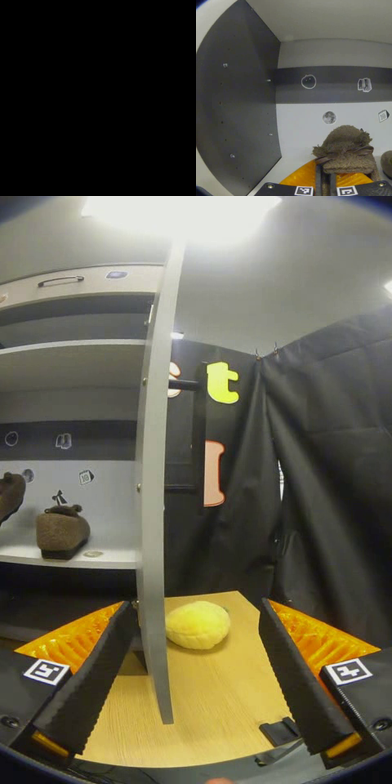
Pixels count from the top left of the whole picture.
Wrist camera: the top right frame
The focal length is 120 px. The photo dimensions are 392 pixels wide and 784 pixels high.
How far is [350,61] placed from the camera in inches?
11.85

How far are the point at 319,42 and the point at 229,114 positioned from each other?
1.083 feet

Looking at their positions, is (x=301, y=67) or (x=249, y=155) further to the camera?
(x=301, y=67)

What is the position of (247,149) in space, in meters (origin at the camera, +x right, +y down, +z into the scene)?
(-0.100, 0.113, 0.198)

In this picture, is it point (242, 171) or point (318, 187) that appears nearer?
point (318, 187)

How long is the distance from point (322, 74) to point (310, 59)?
0.067 meters

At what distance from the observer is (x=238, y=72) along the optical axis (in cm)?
18.9

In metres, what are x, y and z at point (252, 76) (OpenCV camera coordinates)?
(-0.091, -0.051, 0.237)

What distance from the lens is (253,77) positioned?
0.239 meters

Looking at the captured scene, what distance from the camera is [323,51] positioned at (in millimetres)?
321

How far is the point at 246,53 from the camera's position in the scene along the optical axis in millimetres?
203

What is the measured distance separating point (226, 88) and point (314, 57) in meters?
0.264

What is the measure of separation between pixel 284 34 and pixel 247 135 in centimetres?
33.3

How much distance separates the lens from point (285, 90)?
0.347 m

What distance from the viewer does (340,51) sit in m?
0.308

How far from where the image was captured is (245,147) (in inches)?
7.68

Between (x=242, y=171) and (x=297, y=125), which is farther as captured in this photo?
(x=297, y=125)

